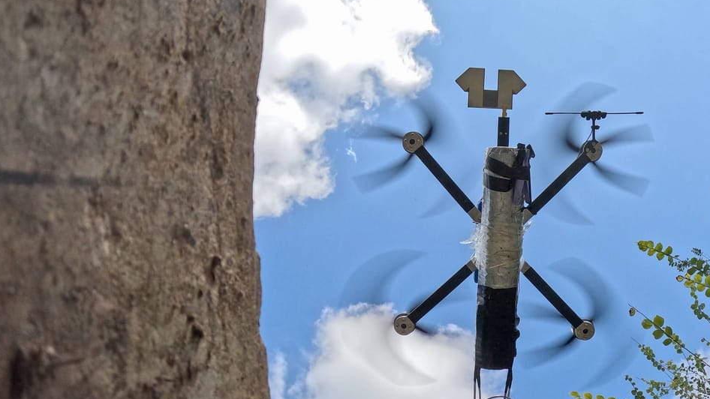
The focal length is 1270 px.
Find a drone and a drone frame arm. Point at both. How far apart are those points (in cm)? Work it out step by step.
Drone: at (500, 240), depth ≈ 206.1 cm
Drone frame arm: at (447, 183), depth ≈ 213.2 cm
Gap in the image plane ≈ 13.0 cm
Depth gap = 213.2 − 206.1 = 7.1 cm
Total distance = √(gap in the image plane² + depth gap²) = √(13.0² + 7.1²) = 14.8 cm
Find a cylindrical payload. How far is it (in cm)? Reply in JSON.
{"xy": [500, 256], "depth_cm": 205.9}
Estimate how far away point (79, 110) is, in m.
1.169
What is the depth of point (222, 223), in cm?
127.8
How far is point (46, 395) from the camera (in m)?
1.160
